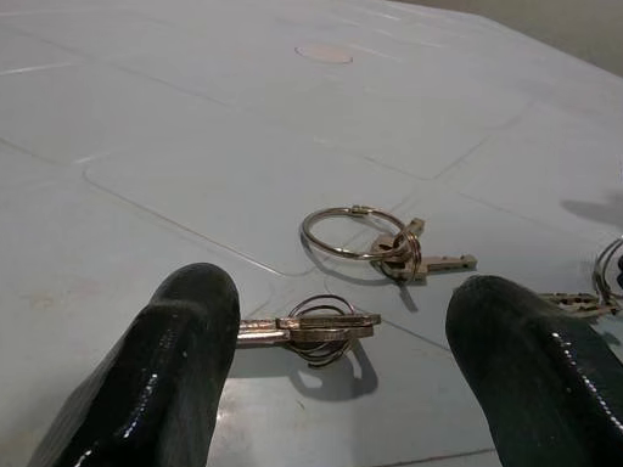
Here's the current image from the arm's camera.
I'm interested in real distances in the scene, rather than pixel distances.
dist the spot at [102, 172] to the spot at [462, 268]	149 millimetres
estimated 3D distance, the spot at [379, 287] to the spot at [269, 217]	51 millimetres
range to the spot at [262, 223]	188 millimetres
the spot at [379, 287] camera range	174 millimetres
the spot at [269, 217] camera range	192 millimetres
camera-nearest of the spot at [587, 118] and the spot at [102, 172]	the spot at [102, 172]
